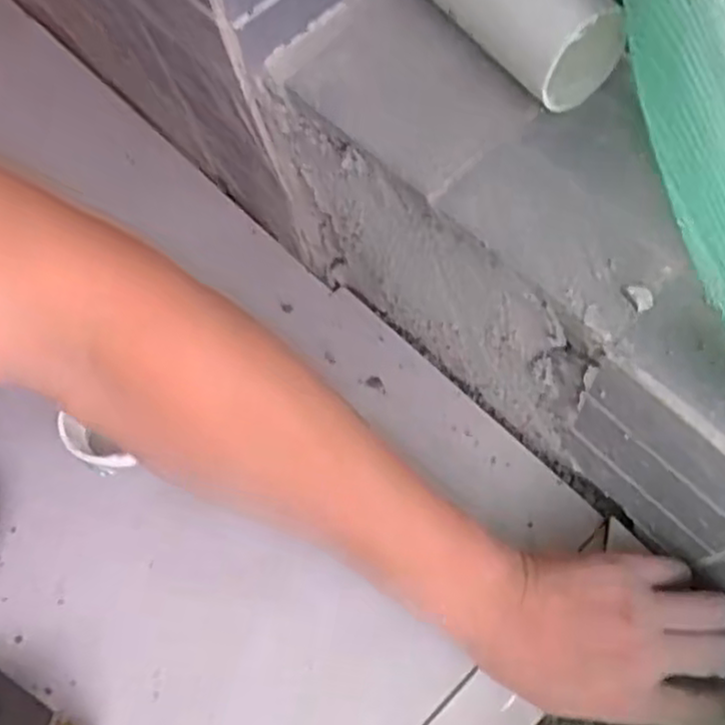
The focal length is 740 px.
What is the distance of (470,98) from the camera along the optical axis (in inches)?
13.53

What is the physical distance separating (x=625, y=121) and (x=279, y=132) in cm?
17.6

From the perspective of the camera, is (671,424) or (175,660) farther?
(175,660)

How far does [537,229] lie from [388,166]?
0.076 m

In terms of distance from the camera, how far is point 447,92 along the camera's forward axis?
34.5 centimetres

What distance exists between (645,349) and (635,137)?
0.357 ft

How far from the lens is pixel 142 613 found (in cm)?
45.3

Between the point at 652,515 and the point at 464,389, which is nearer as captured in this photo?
the point at 652,515

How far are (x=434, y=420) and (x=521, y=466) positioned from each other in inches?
2.53

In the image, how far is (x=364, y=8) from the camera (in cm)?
36.9

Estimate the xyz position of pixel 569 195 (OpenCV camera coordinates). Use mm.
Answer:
(93, -75, 320)

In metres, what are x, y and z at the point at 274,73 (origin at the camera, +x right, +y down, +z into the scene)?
(-0.039, -0.136, 0.356)

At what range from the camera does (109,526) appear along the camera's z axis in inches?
18.80

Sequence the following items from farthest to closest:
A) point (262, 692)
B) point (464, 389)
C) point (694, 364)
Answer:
point (464, 389) > point (262, 692) > point (694, 364)

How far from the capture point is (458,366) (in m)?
0.487

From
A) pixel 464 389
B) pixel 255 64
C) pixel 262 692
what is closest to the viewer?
pixel 255 64

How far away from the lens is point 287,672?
42.9 centimetres

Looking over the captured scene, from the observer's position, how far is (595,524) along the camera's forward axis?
436mm

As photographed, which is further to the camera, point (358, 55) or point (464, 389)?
point (464, 389)

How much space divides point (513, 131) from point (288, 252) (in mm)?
239

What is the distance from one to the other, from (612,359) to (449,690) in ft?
0.762

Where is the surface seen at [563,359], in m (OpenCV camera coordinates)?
(0.097, -0.002, 0.343)

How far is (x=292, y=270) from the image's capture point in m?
0.539
